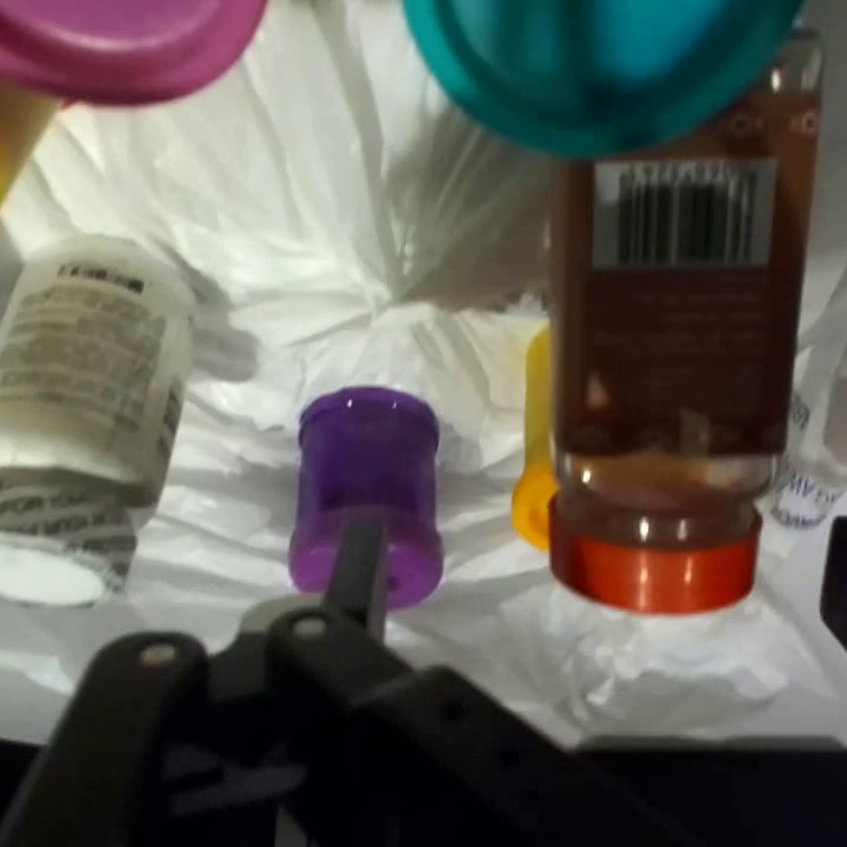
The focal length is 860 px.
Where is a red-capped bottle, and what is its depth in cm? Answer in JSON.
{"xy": [678, 340], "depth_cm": 15.4}
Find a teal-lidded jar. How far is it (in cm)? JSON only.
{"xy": [608, 65], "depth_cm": 12.0}
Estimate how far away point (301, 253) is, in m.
0.21
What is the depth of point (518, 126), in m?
0.12
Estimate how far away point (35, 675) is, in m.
0.24
